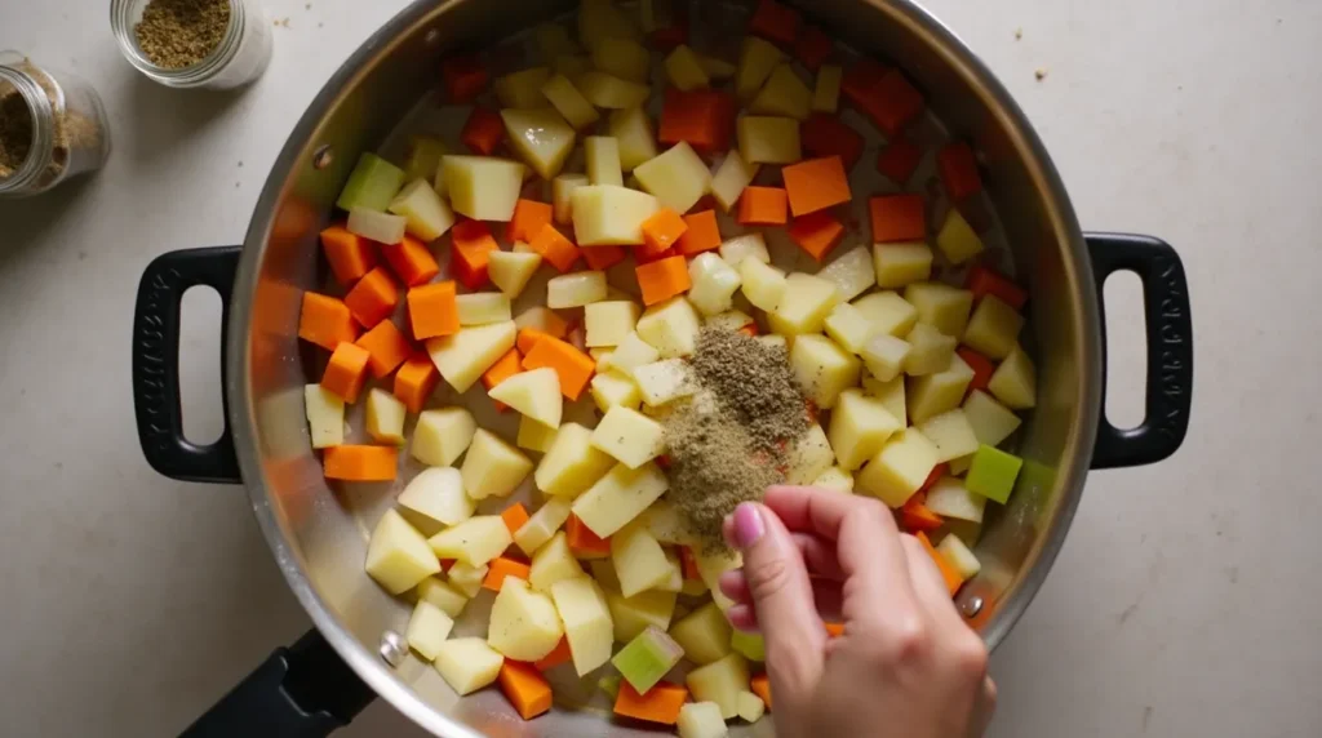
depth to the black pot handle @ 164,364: 386 mm
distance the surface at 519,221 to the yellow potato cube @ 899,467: 155 mm
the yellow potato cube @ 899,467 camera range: 426 mm
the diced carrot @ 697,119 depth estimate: 441 mm
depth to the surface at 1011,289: 440 mm
